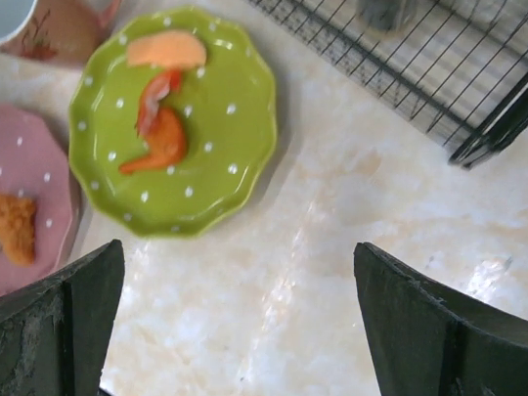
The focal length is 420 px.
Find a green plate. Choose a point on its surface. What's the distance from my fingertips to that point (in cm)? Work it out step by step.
Where the fingertips would meet: pixel (238, 251), depth ≈ 14.9 cm
Green plate: pixel (216, 151), depth ≈ 35.2 cm
Ahead = object depth − fingertip depth = 35.2 − 14.9 = 20.3 cm
Right of the fingertips ≈ -2.4 cm
Down from the fingertips ≈ -5.5 cm
Total distance = √(ahead² + right² + down²) = √(20.3² + (-2.4)² + (-5.5)²) = 21.2 cm
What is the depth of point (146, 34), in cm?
37.0
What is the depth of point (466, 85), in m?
0.302
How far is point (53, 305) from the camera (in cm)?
9.3
